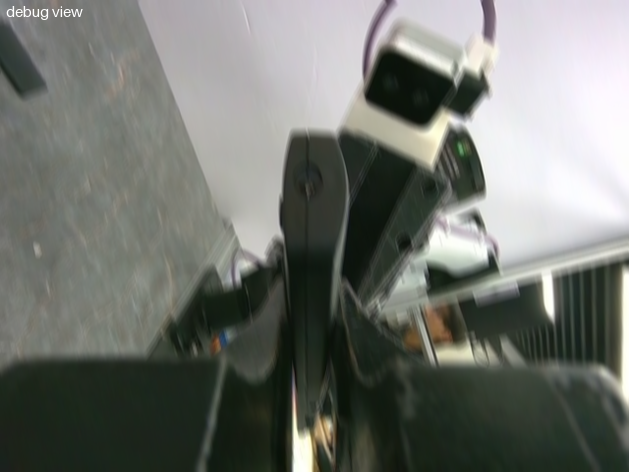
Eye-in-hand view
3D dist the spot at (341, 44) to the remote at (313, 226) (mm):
725
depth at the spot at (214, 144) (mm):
765
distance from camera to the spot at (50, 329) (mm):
294
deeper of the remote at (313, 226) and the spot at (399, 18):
spot at (399, 18)
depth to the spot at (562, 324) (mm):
3366
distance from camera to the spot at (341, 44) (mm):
713
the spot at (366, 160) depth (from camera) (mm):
212
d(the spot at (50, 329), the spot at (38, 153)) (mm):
153
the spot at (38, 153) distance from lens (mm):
331
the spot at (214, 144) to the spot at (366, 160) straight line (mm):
618
